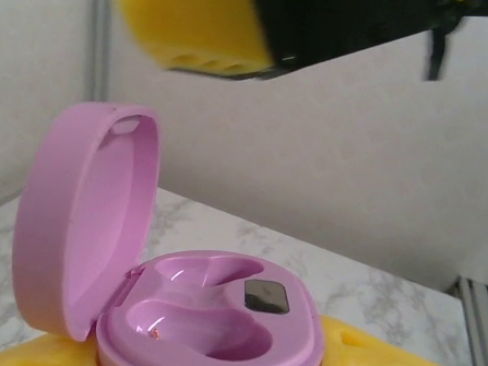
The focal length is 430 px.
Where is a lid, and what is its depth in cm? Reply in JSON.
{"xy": [105, 161], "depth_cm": 8.8}
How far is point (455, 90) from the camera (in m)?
0.613
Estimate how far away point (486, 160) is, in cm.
63.8
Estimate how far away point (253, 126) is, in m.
0.758
